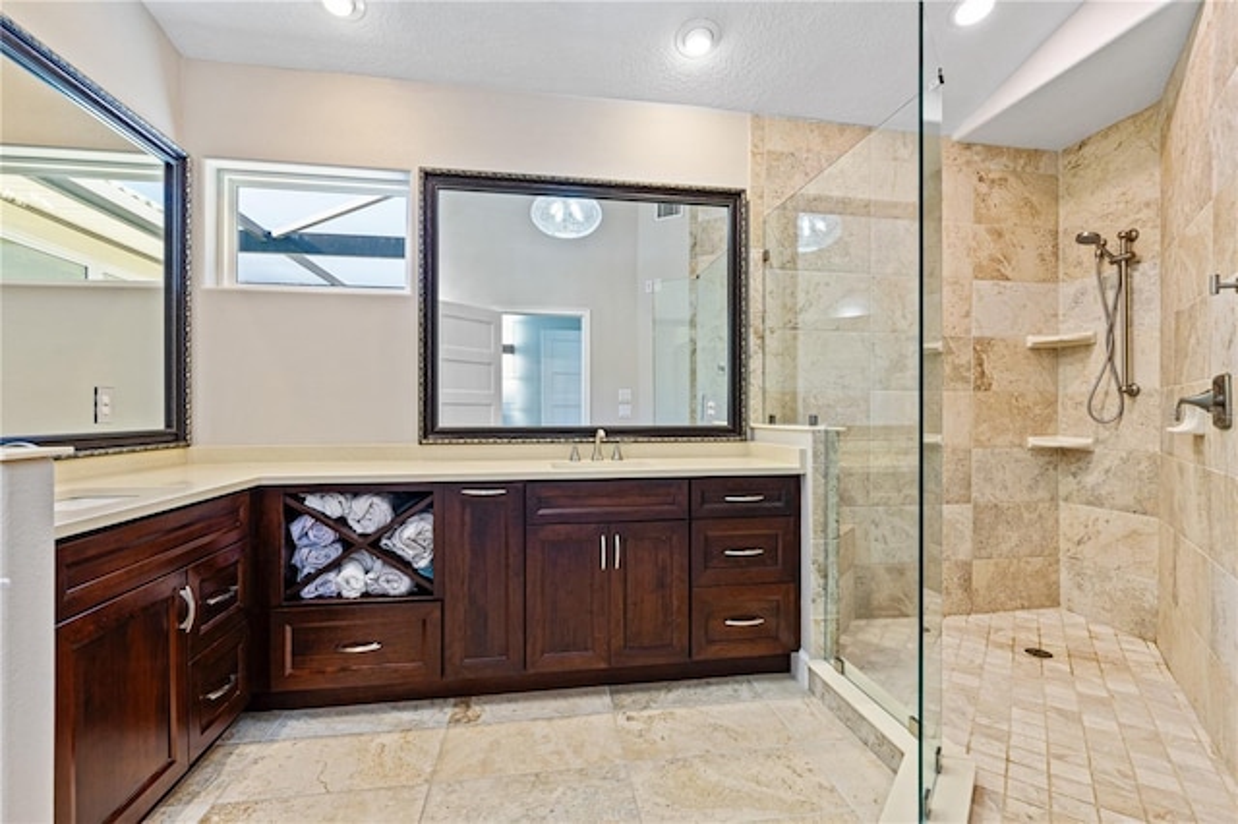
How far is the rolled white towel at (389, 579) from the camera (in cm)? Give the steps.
Opposite edges: (364, 581), (413, 581)
Physical span: about 18.7 cm
Span in the image = 413 - 364 = 49 px
Focal length: about 570 px
Depth = focal length * physical span / span in the image = 570 * 18.7 / 49 = 217.5 cm
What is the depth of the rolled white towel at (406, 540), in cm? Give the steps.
Opposite edges: (418, 513), (418, 569)
Physical span: about 21.4 cm
Span in the image = 569 - 513 = 56 px
Depth = focal length * physical span / span in the image = 570 * 21.4 / 56 = 217.8 cm
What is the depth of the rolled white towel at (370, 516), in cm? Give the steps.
Opposite edges: (345, 513), (394, 513)
Physical span: about 18.4 cm
Span in the image = 394 - 345 = 49 px
Depth = focal length * physical span / span in the image = 570 * 18.4 / 49 = 214.0 cm
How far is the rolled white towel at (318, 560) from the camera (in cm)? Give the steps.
Opposite edges: (294, 570), (341, 542)
Physical span: about 20.3 cm
Span in the image = sqrt((341 - 294)^2 + (570 - 542)^2) = 55 px
Depth = focal length * physical span / span in the image = 570 * 20.3 / 55 = 210.4 cm
